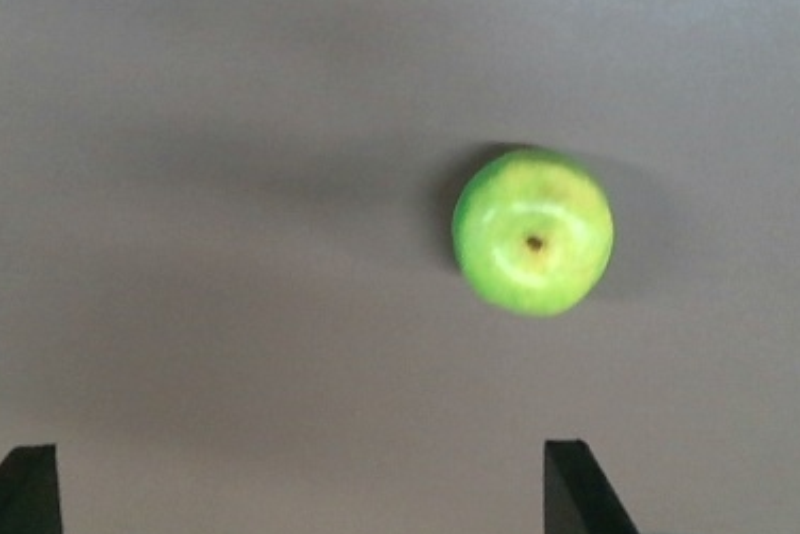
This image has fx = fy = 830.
### Estimate the apple's real width, not how big it looks in the image.
75 millimeters.

### depth from camera for the apple
387 millimeters.

